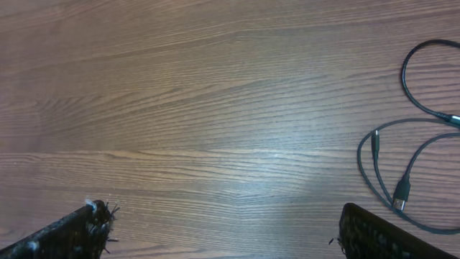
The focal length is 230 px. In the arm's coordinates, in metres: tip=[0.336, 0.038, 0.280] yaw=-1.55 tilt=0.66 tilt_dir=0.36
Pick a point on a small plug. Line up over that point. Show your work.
Small plug: pixel (403, 187)
Spot straight below the gripper: (273, 183)
Error right in the image ~ 0.178 m
Error up in the image ~ -0.003 m
Image right, in the arm's axes = (cos(yaw), sin(yaw)) = (cos(-1.55), sin(-1.55)) = (0.021, -1.000)
Image up, in the arm's axes = (-sin(yaw), cos(yaw)) = (1.000, 0.021)
Move = error right * image right + error up * image up = 0.178 * (0.021, -1.000) + (-0.003) * (1.000, 0.021) = (0.001, -0.178) m
Target = tip + move = (0.336, 0.038) + (0.001, -0.178) = (0.337, -0.140) m
Distance to move = sqrt(0.001**2 + (-0.178)**2) = 0.178 m
Lined up before the move (within 0.02 m)? 0.178 >= 0.02, so no
